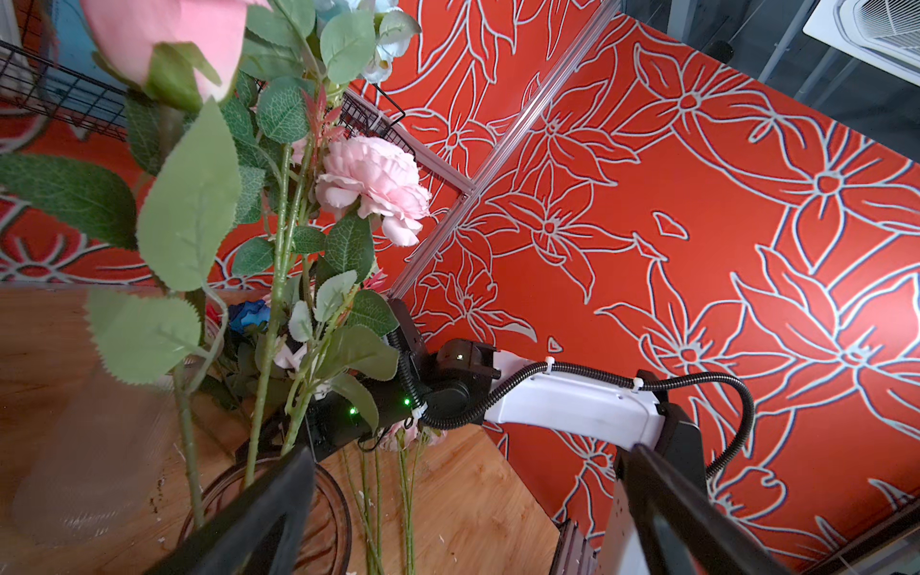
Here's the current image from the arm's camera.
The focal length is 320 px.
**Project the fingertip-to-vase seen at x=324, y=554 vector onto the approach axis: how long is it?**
55 millimetres

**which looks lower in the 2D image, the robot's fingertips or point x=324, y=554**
point x=324, y=554

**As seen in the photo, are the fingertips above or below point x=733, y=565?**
above

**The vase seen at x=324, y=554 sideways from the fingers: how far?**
94 millimetres left

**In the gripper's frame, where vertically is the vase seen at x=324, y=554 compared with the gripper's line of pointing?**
163 millimetres down

